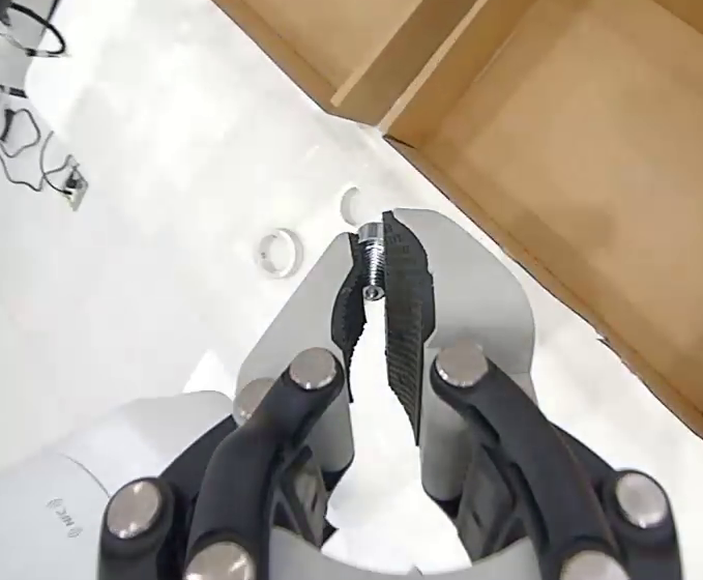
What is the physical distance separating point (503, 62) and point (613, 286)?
0.200 meters

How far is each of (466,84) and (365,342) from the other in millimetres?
245

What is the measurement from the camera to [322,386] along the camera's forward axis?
87 millimetres

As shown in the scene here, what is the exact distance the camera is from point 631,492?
2.72 inches

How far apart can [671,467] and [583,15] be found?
35.4cm

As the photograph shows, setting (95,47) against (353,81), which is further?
(95,47)

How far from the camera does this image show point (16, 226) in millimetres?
1783

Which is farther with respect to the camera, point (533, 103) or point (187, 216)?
point (187, 216)

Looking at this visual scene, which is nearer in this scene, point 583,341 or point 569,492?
point 569,492

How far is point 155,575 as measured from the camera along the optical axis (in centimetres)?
6.8

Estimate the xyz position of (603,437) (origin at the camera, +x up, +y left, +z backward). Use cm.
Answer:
(-11.8, -19.2, -37.4)

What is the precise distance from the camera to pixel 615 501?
6.8 centimetres

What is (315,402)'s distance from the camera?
85 mm

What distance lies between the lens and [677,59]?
1.035 feet

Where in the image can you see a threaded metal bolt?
(371, 235)

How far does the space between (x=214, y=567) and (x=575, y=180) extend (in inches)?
14.53

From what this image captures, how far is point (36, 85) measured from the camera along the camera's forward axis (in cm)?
64.6

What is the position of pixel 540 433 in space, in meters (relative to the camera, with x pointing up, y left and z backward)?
(-0.022, -0.028, -0.075)
